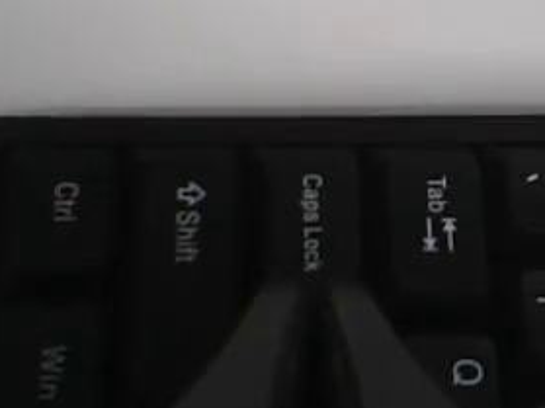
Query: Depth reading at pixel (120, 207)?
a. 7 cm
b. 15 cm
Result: b
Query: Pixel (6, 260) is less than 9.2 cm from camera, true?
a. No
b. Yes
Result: a
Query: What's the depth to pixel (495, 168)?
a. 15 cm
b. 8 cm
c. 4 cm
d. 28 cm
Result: a
